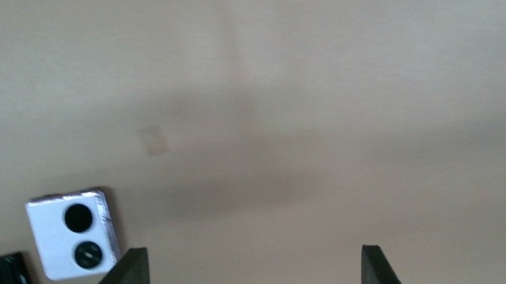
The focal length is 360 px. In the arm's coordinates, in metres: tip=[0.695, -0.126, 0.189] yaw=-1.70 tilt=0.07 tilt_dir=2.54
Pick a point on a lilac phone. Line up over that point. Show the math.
Lilac phone: at (72, 233)
Going straight down, the gripper lands at: (275, 149)
Error right in the picture ≈ -0.208 m
Error up in the picture ≈ -0.081 m
Picture right, in the arm's axes = (cos(yaw), sin(yaw)) = (cos(-1.70), sin(-1.70)) = (-0.129, -0.992)
Picture up, in the arm's axes = (-sin(yaw), cos(yaw)) = (0.992, -0.129)
Move = error right × picture right + error up × picture up = -0.208 × (-0.129, -0.992) + (-0.081) × (0.992, -0.129) = (-0.054, 0.217) m
Goal = tip + move = (0.695, -0.126) + (-0.054, 0.217) = (0.641, 0.091) m
Length of the move = √((-0.054)² + 0.217²) = 0.224 m
Lined up already (within 0.02 m)? 0.224 ≥ 0.02, so no
